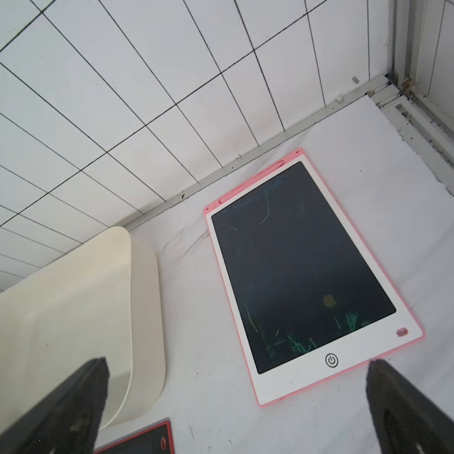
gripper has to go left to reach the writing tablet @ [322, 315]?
no
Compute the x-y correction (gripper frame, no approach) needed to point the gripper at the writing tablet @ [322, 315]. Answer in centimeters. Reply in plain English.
Shift 9.8 centimetres to the right and 14.1 centimetres down.
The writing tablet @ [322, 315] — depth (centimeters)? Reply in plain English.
Somewhere near 31.0 centimetres.
